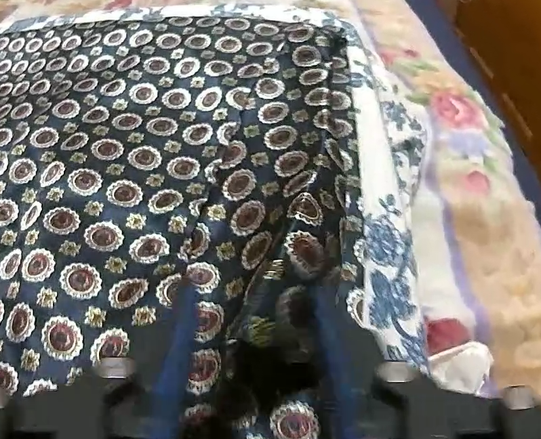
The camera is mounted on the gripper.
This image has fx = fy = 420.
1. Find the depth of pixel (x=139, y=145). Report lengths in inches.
~7.9 in.
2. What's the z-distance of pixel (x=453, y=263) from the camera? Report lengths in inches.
~18.8 in.
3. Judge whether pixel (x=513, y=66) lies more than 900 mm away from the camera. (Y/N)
Y.
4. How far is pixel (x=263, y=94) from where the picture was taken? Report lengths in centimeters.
~22.1 cm.
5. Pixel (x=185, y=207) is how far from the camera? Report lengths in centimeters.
~17.8 cm.
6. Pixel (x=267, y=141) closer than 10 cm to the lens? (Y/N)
N.
